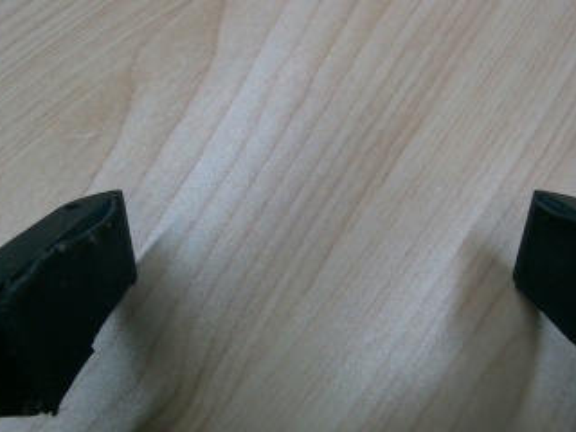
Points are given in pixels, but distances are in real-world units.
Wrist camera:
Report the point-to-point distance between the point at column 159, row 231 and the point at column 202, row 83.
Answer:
Just about 4.8 cm.
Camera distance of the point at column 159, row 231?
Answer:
I'd say 10.0 cm.
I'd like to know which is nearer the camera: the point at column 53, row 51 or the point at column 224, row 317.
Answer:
It's the point at column 224, row 317.
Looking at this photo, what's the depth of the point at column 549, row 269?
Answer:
7.5 cm or so.
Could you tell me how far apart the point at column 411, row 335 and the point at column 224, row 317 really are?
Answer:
Roughly 4.4 cm.
